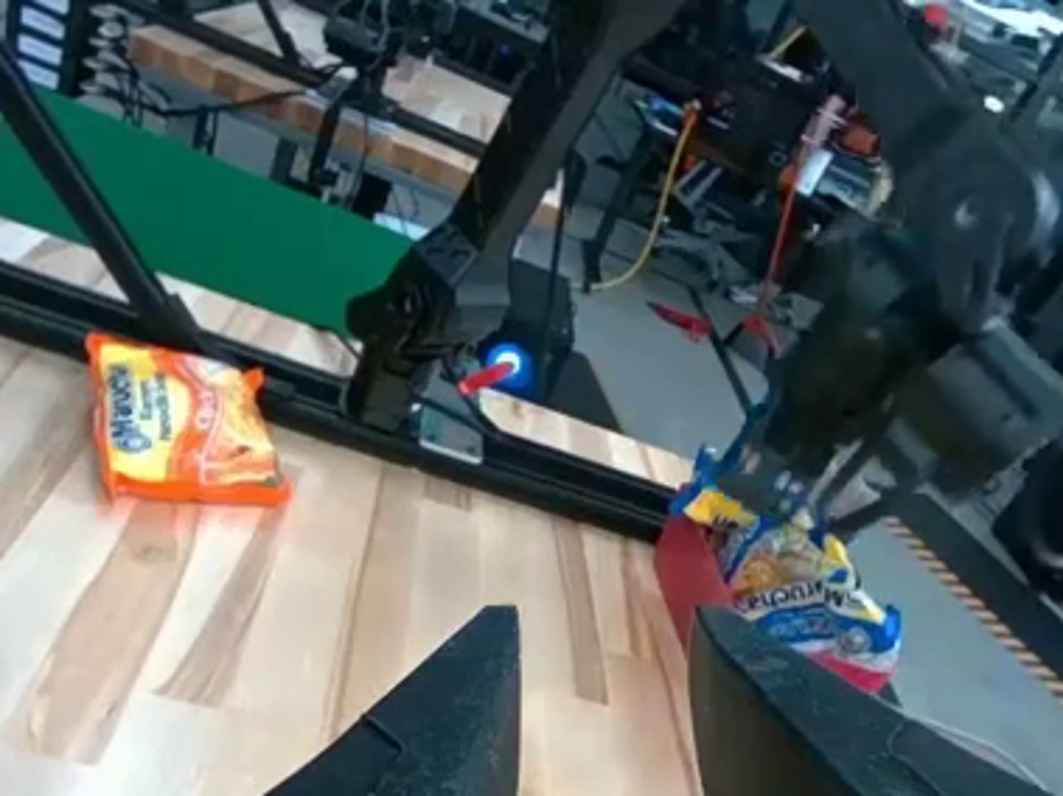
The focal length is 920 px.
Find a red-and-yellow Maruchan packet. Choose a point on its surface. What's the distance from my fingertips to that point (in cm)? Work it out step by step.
Where the fingertips would meet: at (627, 656), depth: about 10.9 cm
Red-and-yellow Maruchan packet: at (186, 449), depth: about 56.6 cm
Ahead = object depth - fingertip depth = 56.6 - 10.9 = 45.7 cm
Right of the fingertips: about -22.8 cm
Down from the fingertips: about -5.0 cm
Straight-line distance = sqrt(ahead^2 + right^2 + down^2) = sqrt(45.7^2 + (-22.8)^2 + (-5.0)^2) = 51.3 cm
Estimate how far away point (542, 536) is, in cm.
69.9
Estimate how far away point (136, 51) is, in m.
1.566
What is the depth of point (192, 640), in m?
0.475
